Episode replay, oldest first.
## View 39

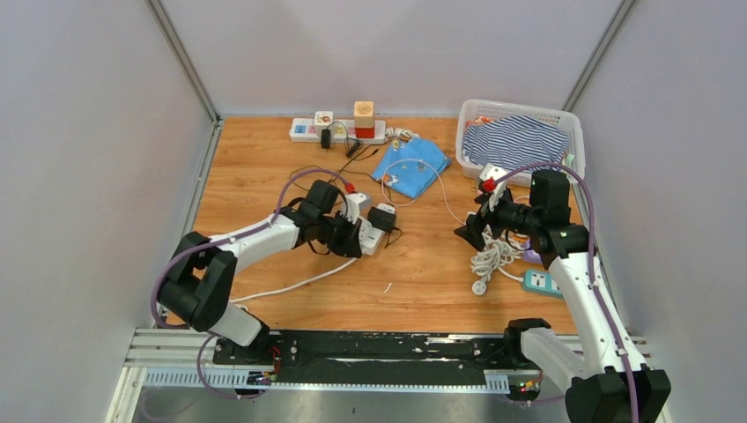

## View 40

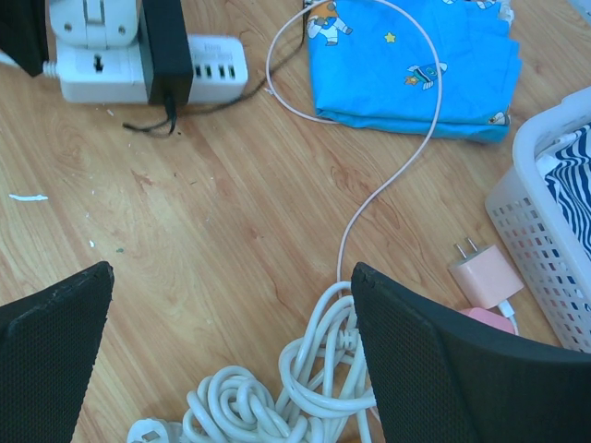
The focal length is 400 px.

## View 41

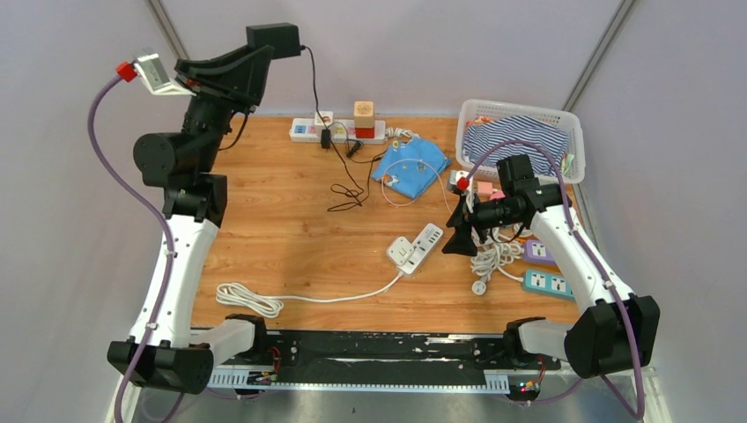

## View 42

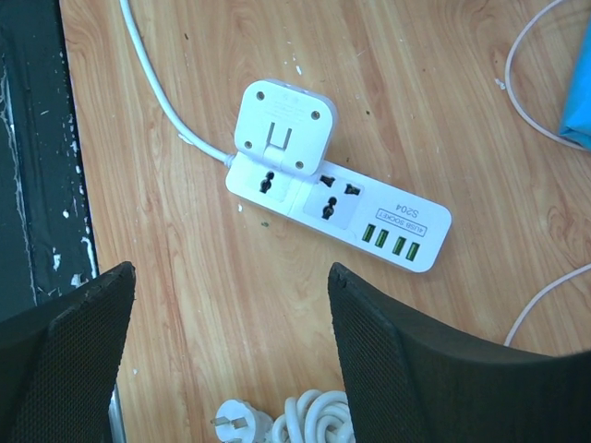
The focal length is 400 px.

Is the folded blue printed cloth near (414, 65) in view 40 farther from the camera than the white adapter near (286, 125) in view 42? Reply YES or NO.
YES.
